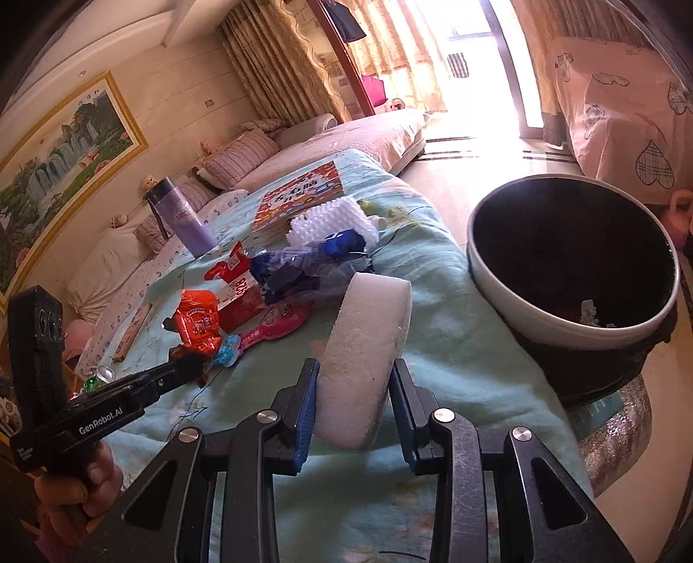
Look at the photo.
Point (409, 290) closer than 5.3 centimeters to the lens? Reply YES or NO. NO
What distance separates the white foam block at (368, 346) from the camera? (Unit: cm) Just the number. 10.6
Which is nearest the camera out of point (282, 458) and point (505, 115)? point (282, 458)
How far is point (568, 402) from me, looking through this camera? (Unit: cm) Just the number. 12.3
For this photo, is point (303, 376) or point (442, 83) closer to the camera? point (303, 376)
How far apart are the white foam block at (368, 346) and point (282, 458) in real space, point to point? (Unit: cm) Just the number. 5.6
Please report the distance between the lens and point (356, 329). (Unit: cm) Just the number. 11.0
